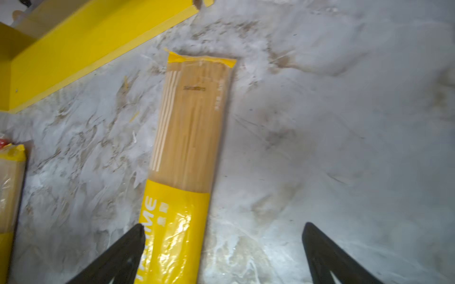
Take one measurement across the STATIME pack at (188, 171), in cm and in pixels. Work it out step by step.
Real size ~ 7.5 cm
Edges: (150, 165), (214, 176)
Size in the image = sqrt((214 - 150)**2 + (176 - 165)**2) = 65 px
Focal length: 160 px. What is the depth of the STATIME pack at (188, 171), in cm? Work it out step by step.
Distance = focal length * real size / size in the image = 160 * 7.5 / 65 = 18.5 cm
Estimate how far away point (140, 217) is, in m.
0.179
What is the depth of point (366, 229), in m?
0.131
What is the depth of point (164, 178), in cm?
17.4
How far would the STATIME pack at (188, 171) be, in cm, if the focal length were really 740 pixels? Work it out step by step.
Distance = focal length * real size / size in the image = 740 * 7.5 / 65 = 85.4 cm
